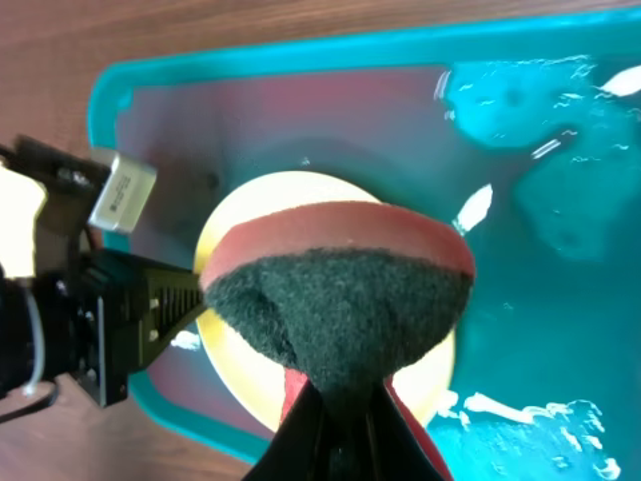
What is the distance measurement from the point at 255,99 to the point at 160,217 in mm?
133

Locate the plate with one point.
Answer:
(234, 219)

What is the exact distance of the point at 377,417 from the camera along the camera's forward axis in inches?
2.88

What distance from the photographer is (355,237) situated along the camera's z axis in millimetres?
75

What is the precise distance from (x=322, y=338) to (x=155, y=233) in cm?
31.5

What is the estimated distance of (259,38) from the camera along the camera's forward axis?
0.909 feet

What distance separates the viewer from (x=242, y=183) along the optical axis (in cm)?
30.6

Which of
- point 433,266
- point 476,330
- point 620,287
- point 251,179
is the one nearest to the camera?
point 433,266

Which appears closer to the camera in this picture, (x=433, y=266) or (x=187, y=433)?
(x=433, y=266)

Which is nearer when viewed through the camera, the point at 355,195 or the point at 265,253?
the point at 265,253

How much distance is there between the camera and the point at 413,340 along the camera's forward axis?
0.266ft

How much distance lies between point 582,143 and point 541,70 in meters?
0.040

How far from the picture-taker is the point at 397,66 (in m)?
0.234

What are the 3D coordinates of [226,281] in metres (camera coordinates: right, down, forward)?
(-0.017, 0.007, 0.081)

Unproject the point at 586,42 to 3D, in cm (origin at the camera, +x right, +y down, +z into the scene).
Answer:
(12.0, -9.0, 18.7)

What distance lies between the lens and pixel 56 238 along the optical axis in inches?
9.52

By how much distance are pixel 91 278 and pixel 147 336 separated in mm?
46

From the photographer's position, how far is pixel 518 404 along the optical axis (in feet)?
0.782
